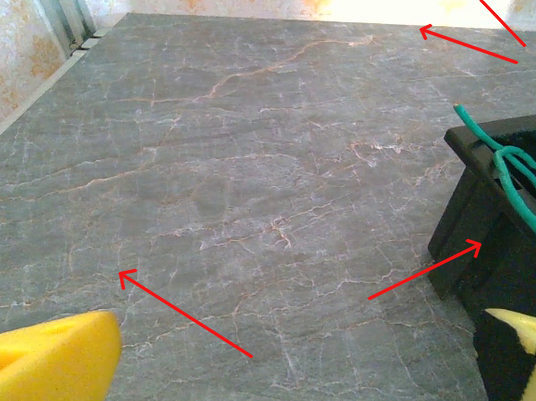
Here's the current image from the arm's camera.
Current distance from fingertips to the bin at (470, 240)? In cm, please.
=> Estimated at 9.5 cm.
